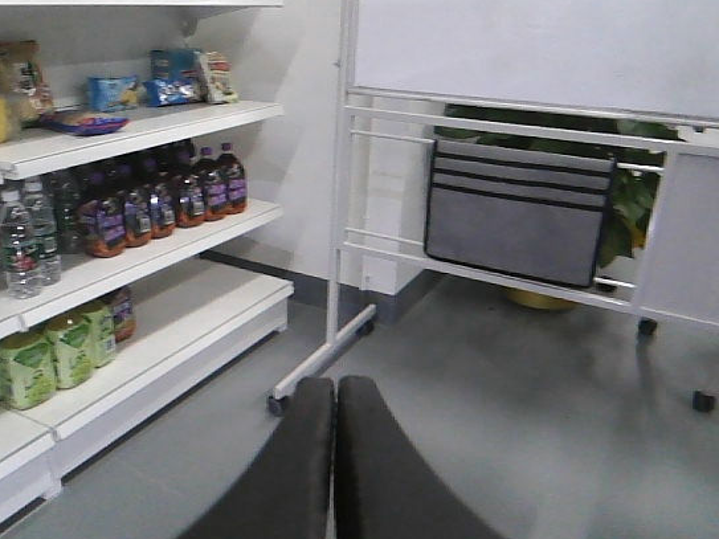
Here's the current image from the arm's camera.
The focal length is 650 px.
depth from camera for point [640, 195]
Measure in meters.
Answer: Its depth is about 1.94 m.
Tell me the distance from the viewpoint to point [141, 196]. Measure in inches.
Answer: The camera is 63 in from point [141, 196].
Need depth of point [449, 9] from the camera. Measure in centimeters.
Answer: Looks like 142 cm.
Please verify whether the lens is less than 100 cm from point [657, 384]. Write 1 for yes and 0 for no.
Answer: 0
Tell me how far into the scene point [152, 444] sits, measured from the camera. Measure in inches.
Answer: About 62 in from the camera.
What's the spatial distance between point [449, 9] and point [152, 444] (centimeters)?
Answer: I'd say 121 cm.
